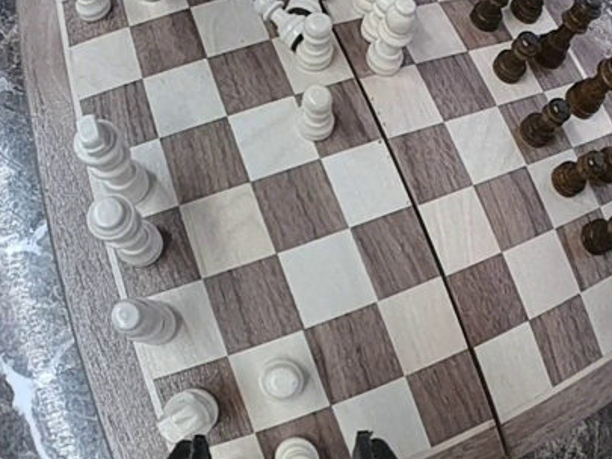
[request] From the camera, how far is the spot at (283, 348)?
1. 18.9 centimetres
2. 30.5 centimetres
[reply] 1
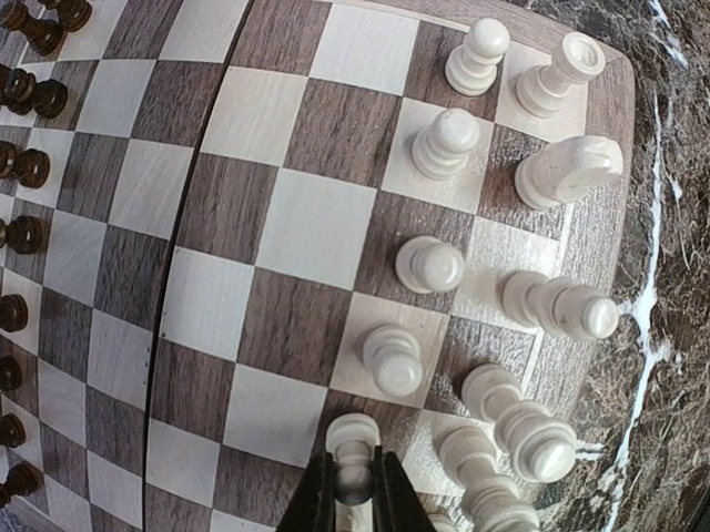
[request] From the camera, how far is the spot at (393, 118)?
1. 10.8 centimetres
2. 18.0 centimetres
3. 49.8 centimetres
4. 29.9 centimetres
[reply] 1
